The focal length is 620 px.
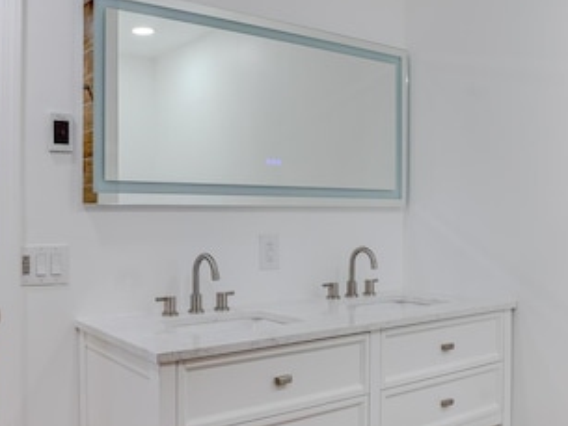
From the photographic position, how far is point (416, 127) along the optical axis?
2.80 metres

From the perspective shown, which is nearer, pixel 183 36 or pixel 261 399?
pixel 261 399

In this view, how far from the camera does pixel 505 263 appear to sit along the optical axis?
247cm

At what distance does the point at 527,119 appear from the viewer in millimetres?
2404

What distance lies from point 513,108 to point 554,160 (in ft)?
0.86

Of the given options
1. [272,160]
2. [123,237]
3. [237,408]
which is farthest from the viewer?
[272,160]

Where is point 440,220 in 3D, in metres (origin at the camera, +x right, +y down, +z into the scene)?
(0.65, 0.03, 2.70)

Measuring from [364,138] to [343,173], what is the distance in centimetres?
19

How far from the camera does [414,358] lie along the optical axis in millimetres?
2086

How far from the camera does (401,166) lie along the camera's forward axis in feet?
9.12

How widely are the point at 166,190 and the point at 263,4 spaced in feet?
2.72

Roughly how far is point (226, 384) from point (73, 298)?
23.7 inches

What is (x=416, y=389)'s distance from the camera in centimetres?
209

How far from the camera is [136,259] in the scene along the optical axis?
2019mm

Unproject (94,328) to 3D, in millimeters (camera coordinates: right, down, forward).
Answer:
(-566, 343, 1780)

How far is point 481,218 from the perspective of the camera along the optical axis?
255 cm

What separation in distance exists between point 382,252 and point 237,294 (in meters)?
0.79

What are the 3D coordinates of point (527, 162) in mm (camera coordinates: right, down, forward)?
(892, -184, 2399)

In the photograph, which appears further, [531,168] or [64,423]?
[531,168]

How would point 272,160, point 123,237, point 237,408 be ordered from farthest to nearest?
point 272,160, point 123,237, point 237,408

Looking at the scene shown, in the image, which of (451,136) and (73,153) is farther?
(451,136)

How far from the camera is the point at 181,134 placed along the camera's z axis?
213 cm

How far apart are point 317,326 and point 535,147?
113cm
